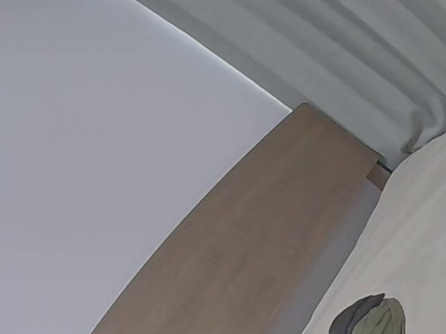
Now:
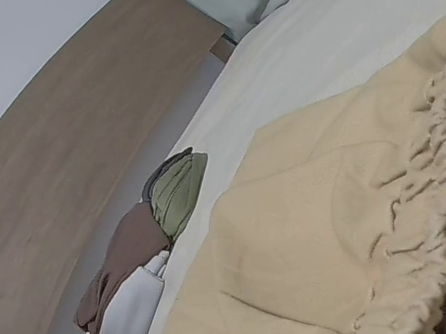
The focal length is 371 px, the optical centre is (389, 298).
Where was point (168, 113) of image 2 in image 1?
[331, 235]
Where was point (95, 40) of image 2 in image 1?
[266, 161]
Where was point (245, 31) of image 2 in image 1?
[399, 159]
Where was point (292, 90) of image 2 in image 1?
out of view
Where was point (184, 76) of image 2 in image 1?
[345, 200]
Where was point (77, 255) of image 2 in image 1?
out of view
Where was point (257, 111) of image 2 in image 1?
out of view
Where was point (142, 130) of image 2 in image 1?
[308, 250]
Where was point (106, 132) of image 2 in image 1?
[277, 249]
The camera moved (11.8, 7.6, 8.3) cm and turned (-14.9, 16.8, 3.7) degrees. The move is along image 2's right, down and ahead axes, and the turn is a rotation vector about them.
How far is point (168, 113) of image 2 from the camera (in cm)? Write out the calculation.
In image 1: (331, 235)
Lens distortion: too large to triangulate
Depth by eye ≈ 98.4 cm
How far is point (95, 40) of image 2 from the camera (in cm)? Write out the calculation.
In image 1: (266, 161)
Lens distortion: too large to triangulate
Depth by eye ≈ 79.7 cm
